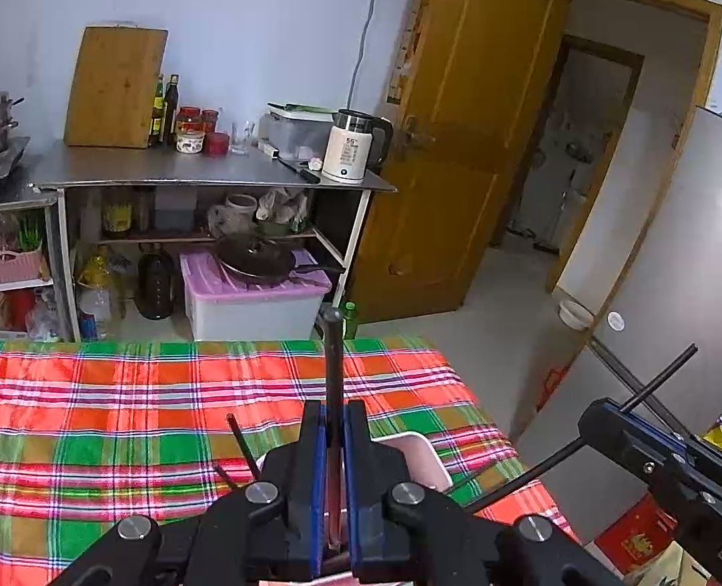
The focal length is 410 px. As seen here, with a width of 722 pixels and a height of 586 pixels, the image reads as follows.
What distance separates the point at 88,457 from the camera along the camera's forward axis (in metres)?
0.34

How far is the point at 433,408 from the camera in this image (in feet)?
1.83

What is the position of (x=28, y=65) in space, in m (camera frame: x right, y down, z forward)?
(-1.138, -0.818, 0.902)

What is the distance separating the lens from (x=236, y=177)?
3.848 ft

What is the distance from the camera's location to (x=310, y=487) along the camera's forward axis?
0.263ft

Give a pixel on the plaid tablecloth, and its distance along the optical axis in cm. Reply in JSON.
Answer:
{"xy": [108, 440], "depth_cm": 36.8}

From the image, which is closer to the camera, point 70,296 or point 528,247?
point 70,296

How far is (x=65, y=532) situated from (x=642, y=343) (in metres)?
1.28

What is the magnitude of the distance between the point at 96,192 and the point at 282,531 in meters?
1.48

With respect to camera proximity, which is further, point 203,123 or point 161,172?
point 203,123

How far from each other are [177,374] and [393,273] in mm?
1446

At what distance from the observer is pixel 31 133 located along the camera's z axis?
104.5 cm

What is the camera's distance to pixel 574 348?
2.36 metres

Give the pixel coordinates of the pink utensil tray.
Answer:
[412, 457]

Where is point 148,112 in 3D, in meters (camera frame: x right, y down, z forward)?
(-0.734, -0.644, 1.201)

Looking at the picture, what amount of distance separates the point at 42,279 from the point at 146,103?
2.292ft

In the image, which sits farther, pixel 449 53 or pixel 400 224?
pixel 400 224

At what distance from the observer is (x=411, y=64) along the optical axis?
4.406 ft

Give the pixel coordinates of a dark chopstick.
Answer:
[333,367]

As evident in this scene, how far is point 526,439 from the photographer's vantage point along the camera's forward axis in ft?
4.34
